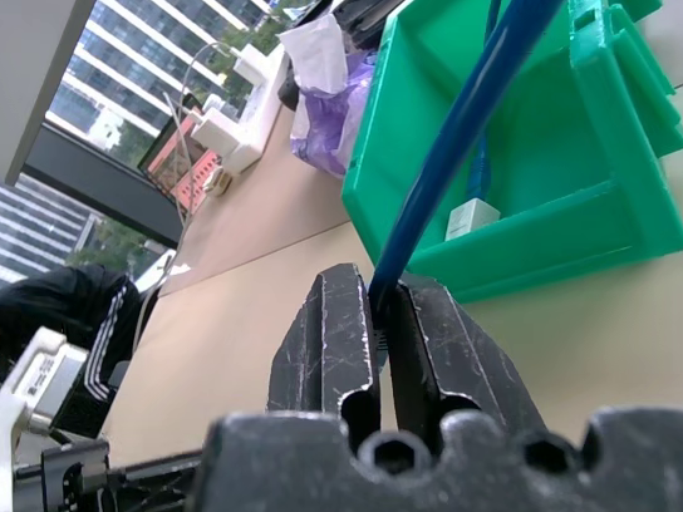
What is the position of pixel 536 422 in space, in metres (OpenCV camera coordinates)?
(0.025, 0.021, 0.063)

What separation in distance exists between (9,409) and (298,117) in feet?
1.024

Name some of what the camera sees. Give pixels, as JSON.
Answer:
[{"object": "blue cable", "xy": [468, 128]}]

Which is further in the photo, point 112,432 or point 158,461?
point 112,432

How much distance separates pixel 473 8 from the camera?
27.4cm

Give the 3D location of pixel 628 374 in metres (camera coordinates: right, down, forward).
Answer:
(0.099, 0.041, 0.170)

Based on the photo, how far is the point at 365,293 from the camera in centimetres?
8.4

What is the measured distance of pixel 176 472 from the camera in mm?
223

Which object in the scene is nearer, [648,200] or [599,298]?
[648,200]

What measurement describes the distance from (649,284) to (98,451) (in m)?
0.241

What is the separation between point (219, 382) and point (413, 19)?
0.306 m

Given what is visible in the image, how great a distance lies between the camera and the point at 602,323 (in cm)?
18.8

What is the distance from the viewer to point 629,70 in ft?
0.539

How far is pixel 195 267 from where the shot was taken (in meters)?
0.622

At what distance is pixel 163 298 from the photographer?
2.199 ft

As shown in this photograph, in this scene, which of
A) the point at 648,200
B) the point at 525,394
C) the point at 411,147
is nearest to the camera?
the point at 525,394

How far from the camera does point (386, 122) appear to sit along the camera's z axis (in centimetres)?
25.0

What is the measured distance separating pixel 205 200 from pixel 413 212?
2.236ft
